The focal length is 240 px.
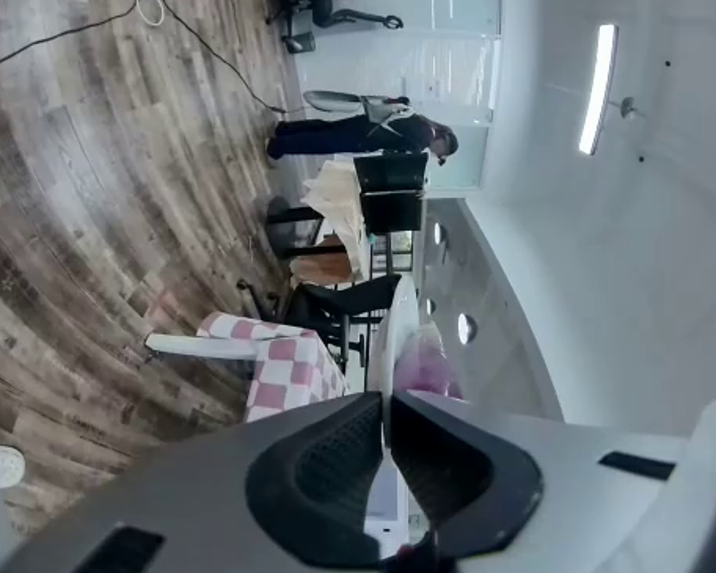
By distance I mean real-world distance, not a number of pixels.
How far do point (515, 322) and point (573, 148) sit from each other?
2488mm

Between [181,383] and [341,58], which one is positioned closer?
[181,383]

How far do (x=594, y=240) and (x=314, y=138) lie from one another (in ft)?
10.682

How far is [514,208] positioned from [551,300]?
1.871 m

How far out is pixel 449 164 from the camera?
2822mm

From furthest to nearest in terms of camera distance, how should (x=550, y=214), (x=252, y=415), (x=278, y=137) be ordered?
(x=550, y=214) → (x=278, y=137) → (x=252, y=415)

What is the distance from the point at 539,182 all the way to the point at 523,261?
164.7 cm

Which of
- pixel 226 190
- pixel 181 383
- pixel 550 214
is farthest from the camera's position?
pixel 550 214

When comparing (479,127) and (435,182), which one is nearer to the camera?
(479,127)

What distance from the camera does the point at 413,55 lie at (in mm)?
1879

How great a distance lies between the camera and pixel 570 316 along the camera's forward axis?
1722mm

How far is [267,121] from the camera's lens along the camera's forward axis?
166.6cm

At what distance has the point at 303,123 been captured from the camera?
5.462 feet

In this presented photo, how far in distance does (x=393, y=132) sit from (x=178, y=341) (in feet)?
5.917

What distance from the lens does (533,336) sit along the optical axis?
1.644 m

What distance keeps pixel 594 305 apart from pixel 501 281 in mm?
1033

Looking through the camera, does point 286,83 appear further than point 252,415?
Yes

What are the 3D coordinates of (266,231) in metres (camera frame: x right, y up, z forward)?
(-0.719, 0.421, 1.771)

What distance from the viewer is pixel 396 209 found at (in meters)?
1.798

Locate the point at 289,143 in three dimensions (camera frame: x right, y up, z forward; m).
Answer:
(-0.552, 1.110, 1.654)

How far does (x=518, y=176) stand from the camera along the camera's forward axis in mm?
2775

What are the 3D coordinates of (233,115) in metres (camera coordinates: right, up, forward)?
(-0.839, 1.099, 1.251)

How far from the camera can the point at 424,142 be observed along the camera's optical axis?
1548mm
